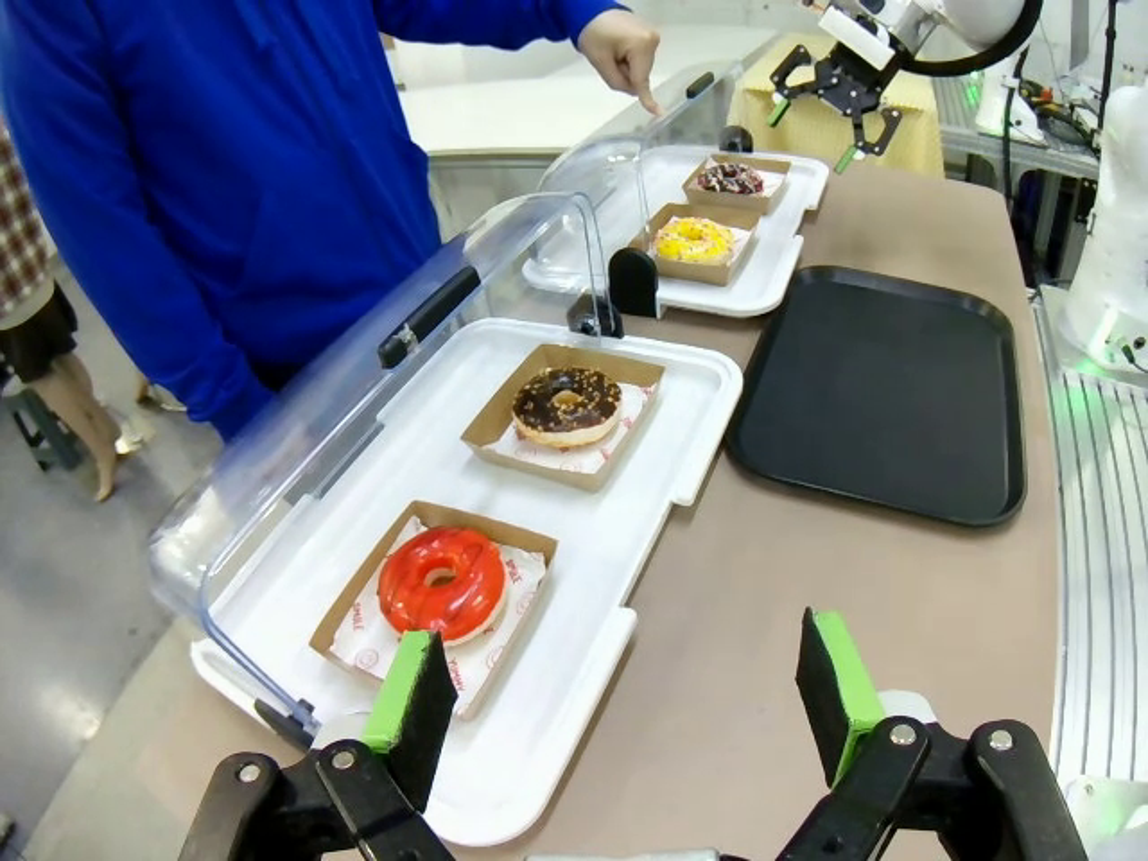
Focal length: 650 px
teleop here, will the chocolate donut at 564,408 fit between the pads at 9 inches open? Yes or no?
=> Yes
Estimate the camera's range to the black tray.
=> Roughly 21.8 inches
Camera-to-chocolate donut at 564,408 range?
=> Roughly 22.0 inches
